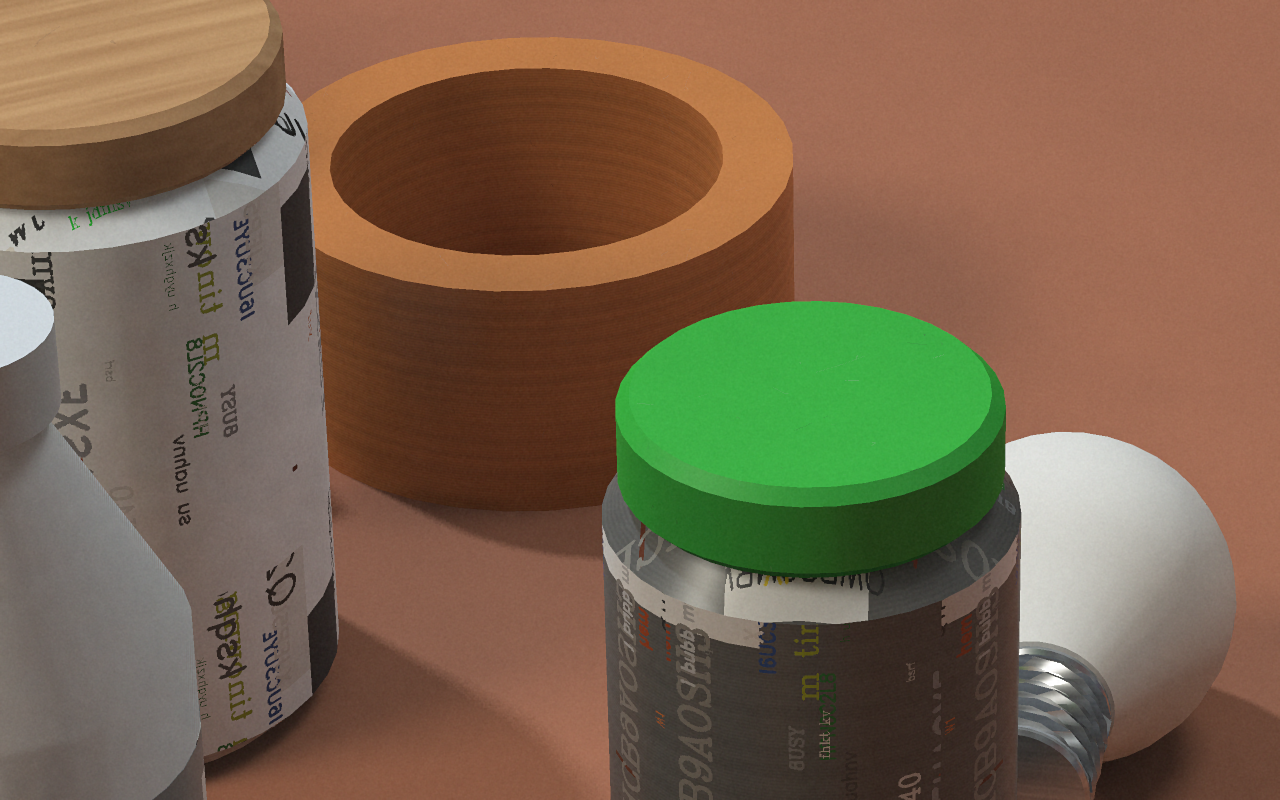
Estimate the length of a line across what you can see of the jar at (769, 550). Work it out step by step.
Actual size ≈ 6.0 cm
Edge pixels: (603, 550), (1020, 550)
Size in the image = 1020 - 603 = 417 px
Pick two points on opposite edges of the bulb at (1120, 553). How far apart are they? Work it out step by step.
Actual size ≈ 5.4 cm
Edge pixels: (1117, 440), (1128, 755)
Size in the image = sqrt((1128 - 1117)^2 + (755 - 440)^2) = 315 px
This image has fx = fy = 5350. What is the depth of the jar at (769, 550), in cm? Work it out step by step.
Distance = focal length * actual size / size in the image = 5350 * 6.0 / 417 = 77.0 cm
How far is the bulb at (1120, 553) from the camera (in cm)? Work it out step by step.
Distance = focal length * actual size / size in the image = 5350 * 5.4 / 315 = 91.7 cm
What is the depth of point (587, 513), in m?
1.012
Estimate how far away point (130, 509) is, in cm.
90.5
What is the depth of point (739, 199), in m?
1.017
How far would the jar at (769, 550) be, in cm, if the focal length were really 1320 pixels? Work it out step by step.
Distance = focal length * actual size / size in the image = 1320 * 6.0 / 417 = 19.0 cm
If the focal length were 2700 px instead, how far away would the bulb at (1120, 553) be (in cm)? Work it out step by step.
Distance = focal length * actual size / size in the image = 2700 * 5.4 / 315 = 46.3 cm
